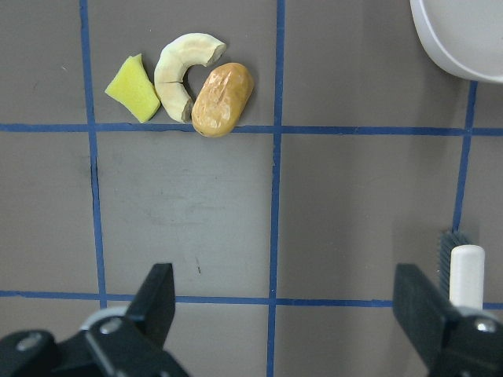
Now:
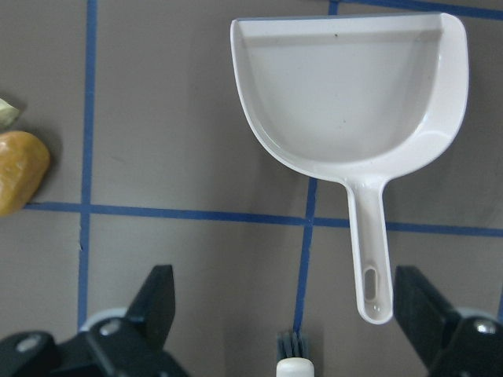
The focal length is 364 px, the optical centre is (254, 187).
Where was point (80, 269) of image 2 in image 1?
[274, 180]
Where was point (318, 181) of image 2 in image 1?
[476, 95]
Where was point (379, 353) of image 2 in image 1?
out of view
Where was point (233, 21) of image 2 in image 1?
out of view
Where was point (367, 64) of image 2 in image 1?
out of view
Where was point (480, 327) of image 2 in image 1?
on the gripper
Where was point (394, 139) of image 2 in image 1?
out of view
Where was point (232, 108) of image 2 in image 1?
[400, 35]
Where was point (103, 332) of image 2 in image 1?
on the gripper
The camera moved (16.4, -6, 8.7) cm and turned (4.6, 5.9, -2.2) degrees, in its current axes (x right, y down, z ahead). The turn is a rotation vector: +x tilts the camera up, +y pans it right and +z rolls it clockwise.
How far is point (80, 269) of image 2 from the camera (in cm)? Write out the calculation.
In image 1: (274, 180)
Lens distortion: small
Without the rotation = (274, 180) rotated by (-4.6, -5.9, 2.2) degrees = (236, 209)
Parallax in x = 236 - 80 = 156 px
Pixels from centre = 236 - 254 = -18 px
Depth = (focal length · move right - pixels from centre · move ahead) / parallax = (364 · 16.4 - (-18) · 8.7) / 156 = (5969.6 - (-156.6)) / 156 = 6126.2 / 156 = 39.3 cm
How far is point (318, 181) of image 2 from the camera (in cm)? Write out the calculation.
In image 1: (476, 95)
Lens distortion: small
Without the rotation = (476, 95) rotated by (-4.6, -5.9, 2.2) degrees = (427, 137)
Parallax in x = 427 - 318 = 109 px
Pixels from centre = 427 - 254 = 173 px
Depth = (focal length · move right - pixels from centre · move ahead) / parallax = (364 · 16.4 - 173 · 8.7) / 109 = (5969.6 - 1505.1) / 109 = 4464.5 / 109 = 41.0 cm
